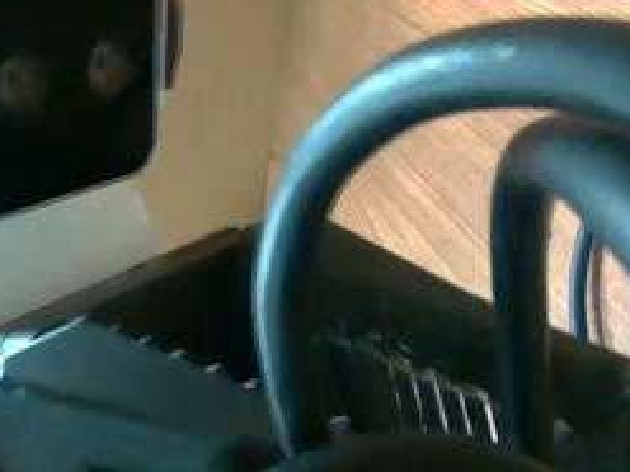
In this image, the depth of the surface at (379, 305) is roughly 13.6 centimetres.
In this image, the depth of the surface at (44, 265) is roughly 14.7 centimetres.
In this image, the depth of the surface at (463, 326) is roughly 13.0 centimetres.
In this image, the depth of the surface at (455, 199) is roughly 41.9 centimetres.
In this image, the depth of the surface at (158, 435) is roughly 10.0 centimetres.
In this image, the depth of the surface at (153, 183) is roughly 80.9 centimetres.
